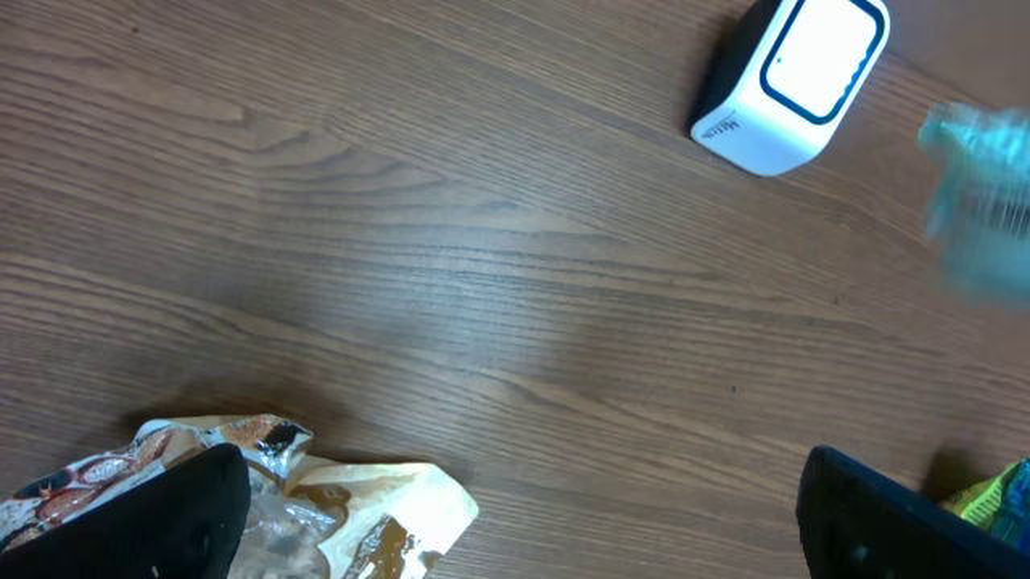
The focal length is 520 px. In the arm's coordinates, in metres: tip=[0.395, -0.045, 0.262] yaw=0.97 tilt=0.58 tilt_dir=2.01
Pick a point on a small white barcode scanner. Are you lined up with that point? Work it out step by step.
Small white barcode scanner: at (802, 49)
Going straight down, the gripper lands at: (392, 353)
Error right in the picture ≈ 0.269 m
Error up in the picture ≈ 0.214 m
Picture right, in the arm's axes = (cos(yaw), sin(yaw)) = (cos(0.97), sin(0.97)) = (0.565, 0.825)
Picture up, in the arm's axes = (-sin(yaw), cos(yaw)) = (-0.825, 0.565)
Move = error right × picture right + error up × picture up = 0.269 × (0.565, 0.825) + 0.214 × (-0.825, 0.565) = (-0.025, 0.343) m
New position = tip + move = (0.395, -0.045) + (-0.025, 0.343) = (0.370, 0.298) m
Distance to move = √((-0.025)² + 0.343²) = 0.344 m
Lined up (within 0.02 m)? 0.344 ≥ 0.02, so no
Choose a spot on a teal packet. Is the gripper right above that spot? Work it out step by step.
Teal packet: at (974, 139)
Going straight down, the gripper lands at: (392, 353)
Error right in the picture ≈ 0.155 m
Error up in the picture ≈ 0.085 m
Picture right, in the arm's axes = (cos(yaw), sin(yaw)) = (cos(0.97), sin(0.97)) = (0.565, 0.825)
Picture up, in the arm's axes = (-sin(yaw), cos(yaw)) = (-0.825, 0.565)
Move = error right × picture right + error up × picture up = 0.155 × (0.565, 0.825) + 0.085 × (-0.825, 0.565) = (0.017, 0.176) m
New position = tip + move = (0.395, -0.045) + (0.017, 0.176) = (0.412, 0.131) m
Distance to move = √(0.017² + 0.176²) = 0.177 m
Lined up (within 0.02 m)? 0.177 ≥ 0.02, so no
